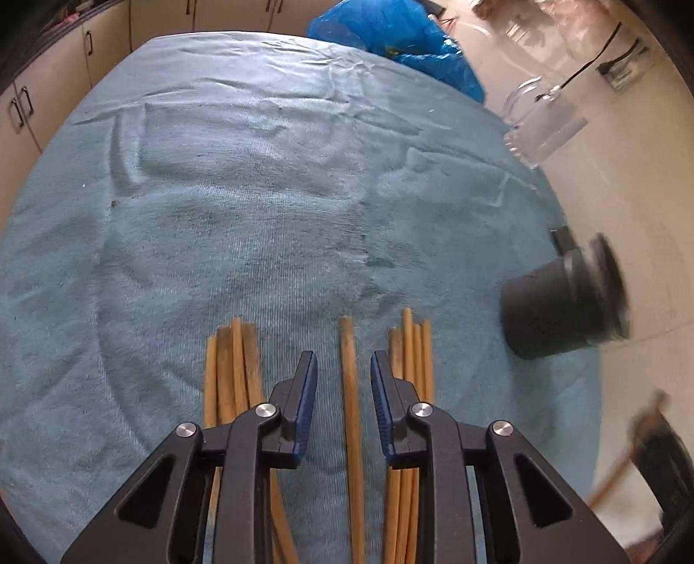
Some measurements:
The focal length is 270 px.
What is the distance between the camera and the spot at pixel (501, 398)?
16.8 centimeters.
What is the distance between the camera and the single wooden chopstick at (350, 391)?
13.3 centimeters.
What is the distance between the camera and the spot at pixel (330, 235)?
16.0 centimeters.
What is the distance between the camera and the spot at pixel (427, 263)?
18.0 centimeters.
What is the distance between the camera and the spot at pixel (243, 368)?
11.8 centimeters.
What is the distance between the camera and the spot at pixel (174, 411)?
10.0 centimeters.
